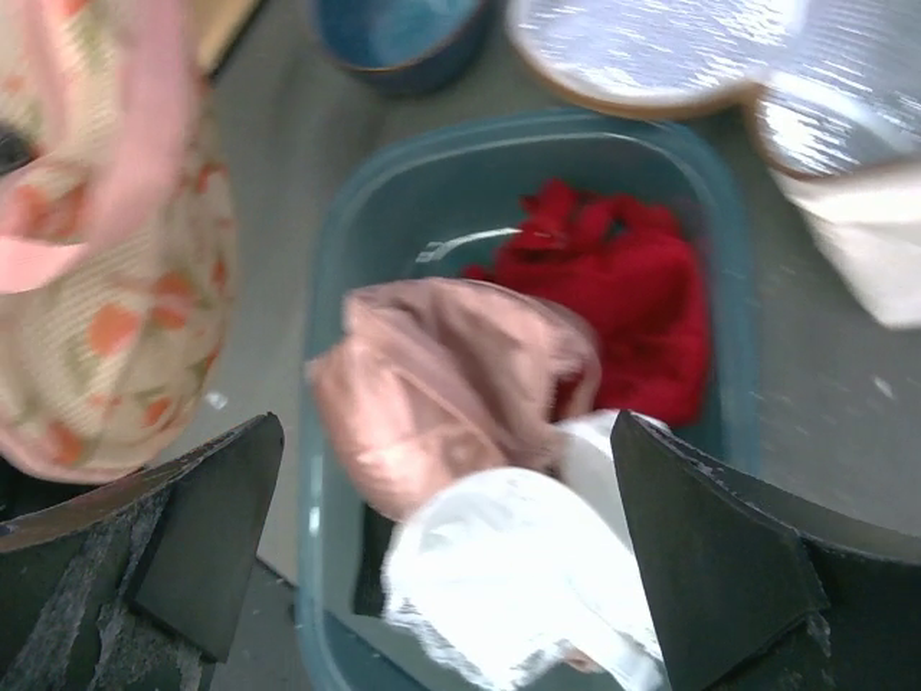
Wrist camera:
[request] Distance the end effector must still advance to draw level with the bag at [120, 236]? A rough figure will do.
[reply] ~0.10 meters
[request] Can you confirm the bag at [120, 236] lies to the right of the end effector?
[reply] Nope
